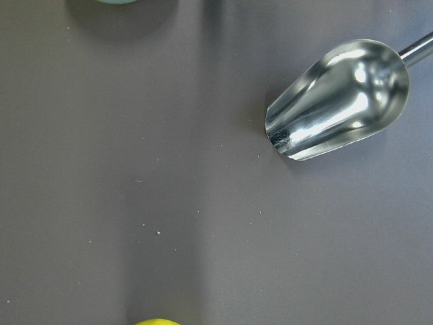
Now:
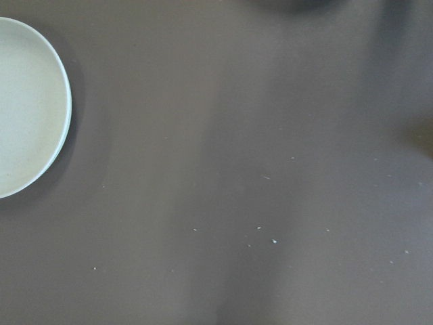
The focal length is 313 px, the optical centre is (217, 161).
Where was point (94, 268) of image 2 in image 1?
[8, 301]
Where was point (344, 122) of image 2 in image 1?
[191, 121]
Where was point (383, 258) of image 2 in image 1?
[245, 222]
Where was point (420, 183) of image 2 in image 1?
[258, 156]
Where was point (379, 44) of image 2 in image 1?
[204, 53]
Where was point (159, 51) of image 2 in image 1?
[23, 92]
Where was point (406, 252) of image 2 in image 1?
[260, 212]
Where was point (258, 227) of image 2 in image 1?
[143, 225]
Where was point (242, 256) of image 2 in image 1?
[135, 252]
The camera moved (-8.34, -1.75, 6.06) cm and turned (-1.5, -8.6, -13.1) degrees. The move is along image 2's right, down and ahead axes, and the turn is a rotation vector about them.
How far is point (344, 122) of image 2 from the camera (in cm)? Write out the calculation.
In image 1: (191, 121)
Lens distortion: small
Without the rotation = (191, 121) rotated by (1.5, 8.6, 13.1) degrees = (248, 113)
Shift in x = 248 - 344 = -96 px
Pixels from centre = 248 - 217 = 31 px
Depth = (focal length × move right - pixels from centre × move ahead) / shift = (313 × (-8.34) - 31 × 6.06) / (-96) = (-2610.42 - 187.86) / (-96) = -2798.28 / (-96) = 29.1 cm
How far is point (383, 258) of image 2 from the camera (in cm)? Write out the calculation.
In image 1: (245, 222)
Lens distortion: small
Without the rotation = (245, 222) rotated by (1.5, 8.6, 13.1) degrees = (279, 225)
Shift in x = 279 - 383 = -104 px
Pixels from centre = 279 - 217 = 62 px
Depth = (focal length × move right - pixels from centre × move ahead) / shift = (313 × (-8.34) - 62 × 6.06) / (-104) = (-2610.42 - 375.72) / (-104) = -2986.14 / (-104) = 28.7 cm
